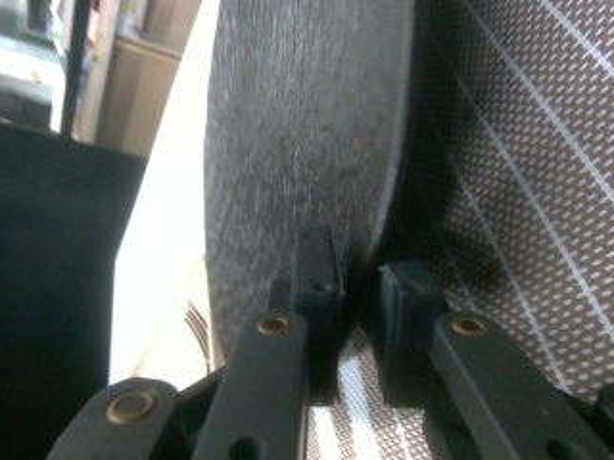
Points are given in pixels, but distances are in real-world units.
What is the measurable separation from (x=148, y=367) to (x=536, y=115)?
39.9cm

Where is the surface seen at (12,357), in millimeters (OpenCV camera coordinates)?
(-817, 355, 1159)

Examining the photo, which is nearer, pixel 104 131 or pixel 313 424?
pixel 313 424

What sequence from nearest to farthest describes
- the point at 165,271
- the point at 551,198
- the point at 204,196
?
1. the point at 551,198
2. the point at 204,196
3. the point at 165,271

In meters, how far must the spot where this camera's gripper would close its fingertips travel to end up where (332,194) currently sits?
0.025

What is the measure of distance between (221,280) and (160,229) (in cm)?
27.2

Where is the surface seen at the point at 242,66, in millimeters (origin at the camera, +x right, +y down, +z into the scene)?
(-35, -90, 229)

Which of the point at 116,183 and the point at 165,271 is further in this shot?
the point at 116,183

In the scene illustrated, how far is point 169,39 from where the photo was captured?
1.613m

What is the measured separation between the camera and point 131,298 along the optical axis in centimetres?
56.1

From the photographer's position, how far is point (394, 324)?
7.6 cm

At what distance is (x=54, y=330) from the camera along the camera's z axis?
124.4 centimetres

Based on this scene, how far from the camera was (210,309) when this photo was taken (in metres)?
0.217

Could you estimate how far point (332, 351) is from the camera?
79 millimetres

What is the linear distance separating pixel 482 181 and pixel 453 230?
15 mm

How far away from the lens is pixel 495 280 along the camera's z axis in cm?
10.0

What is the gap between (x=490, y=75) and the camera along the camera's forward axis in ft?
0.361

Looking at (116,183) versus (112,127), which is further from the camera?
(112,127)

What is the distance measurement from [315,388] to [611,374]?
5.5 cm

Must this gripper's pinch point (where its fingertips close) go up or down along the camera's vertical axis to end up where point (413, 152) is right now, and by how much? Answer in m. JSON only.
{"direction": "up", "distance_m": 0.031}

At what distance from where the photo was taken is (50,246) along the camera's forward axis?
132.5 centimetres

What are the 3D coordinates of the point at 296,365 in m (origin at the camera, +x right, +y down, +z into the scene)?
(-0.002, 0.020, 0.061)

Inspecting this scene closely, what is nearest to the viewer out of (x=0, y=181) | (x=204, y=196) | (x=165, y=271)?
(x=204, y=196)

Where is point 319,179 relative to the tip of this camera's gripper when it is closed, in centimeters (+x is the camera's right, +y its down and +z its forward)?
(-0.6, -2.4, 3.4)

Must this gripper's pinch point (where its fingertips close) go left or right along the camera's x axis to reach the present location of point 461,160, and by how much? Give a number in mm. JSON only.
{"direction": "right", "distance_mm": 32}

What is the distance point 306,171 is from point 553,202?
92mm

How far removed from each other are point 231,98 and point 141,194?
1.368 ft
